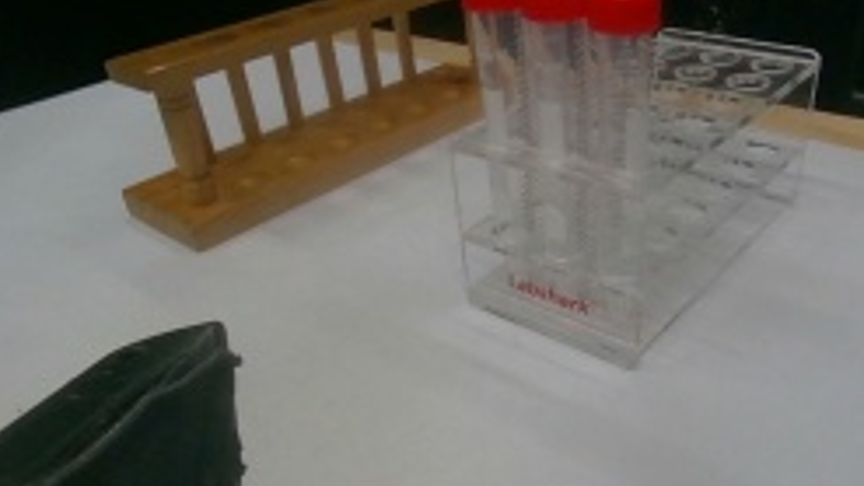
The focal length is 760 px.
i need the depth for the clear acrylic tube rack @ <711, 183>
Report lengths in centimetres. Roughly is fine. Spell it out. thirty-two centimetres
